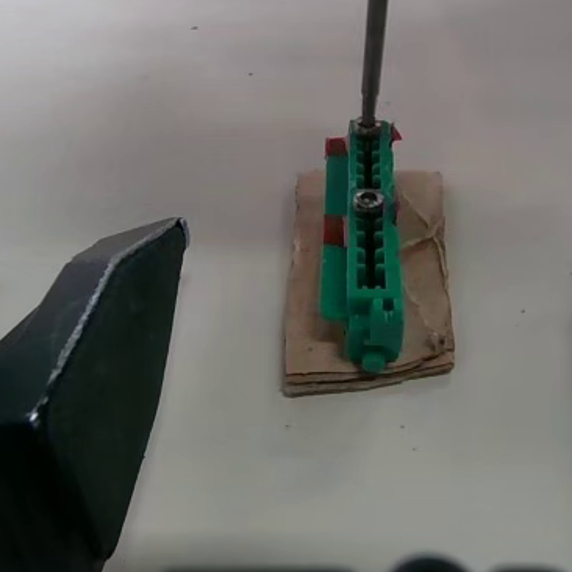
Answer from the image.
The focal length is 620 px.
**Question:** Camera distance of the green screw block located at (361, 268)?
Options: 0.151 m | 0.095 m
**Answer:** 0.095 m

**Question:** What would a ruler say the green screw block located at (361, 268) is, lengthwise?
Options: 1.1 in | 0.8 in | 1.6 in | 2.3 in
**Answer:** 1.6 in

